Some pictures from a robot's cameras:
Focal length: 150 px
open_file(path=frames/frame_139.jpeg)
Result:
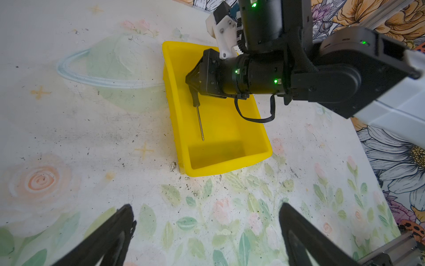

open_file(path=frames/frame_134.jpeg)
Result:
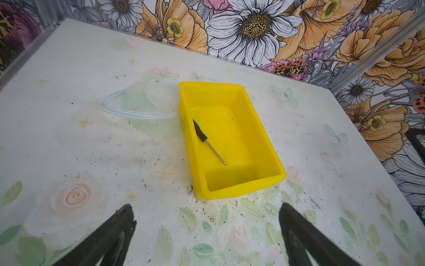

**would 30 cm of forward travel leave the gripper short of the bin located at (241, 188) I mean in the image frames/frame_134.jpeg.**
No.

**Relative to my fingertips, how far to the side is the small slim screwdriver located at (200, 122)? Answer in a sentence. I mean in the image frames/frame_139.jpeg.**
To line the gripper up with the small slim screwdriver located at (200, 122), it needs to move 1.3 cm left.

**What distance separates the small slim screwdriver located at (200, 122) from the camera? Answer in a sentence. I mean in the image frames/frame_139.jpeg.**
The small slim screwdriver located at (200, 122) is at a depth of 33.4 cm.

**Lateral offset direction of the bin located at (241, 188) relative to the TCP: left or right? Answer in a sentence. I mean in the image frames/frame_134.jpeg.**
Relative to the end effector, the bin located at (241, 188) falls on the right.

